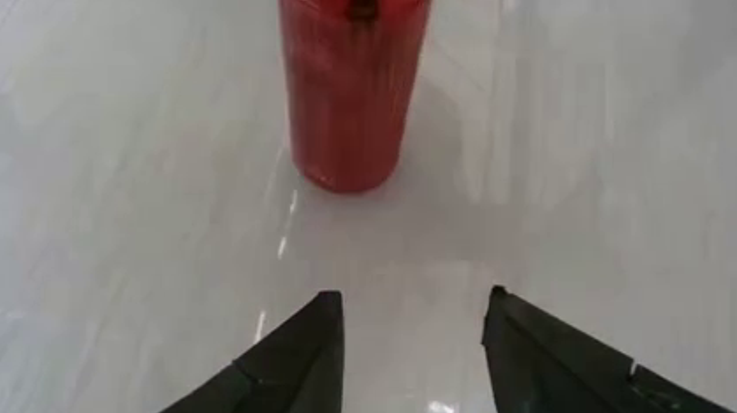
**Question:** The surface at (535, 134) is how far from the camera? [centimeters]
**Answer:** Around 30.1cm.

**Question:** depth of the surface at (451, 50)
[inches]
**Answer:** Around 12.7in.

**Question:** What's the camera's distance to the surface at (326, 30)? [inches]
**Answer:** Around 7.4in.

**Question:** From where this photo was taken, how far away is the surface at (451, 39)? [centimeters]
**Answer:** Around 32.5cm.

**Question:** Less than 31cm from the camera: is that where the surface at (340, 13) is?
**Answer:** Yes.

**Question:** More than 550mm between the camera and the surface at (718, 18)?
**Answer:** No.

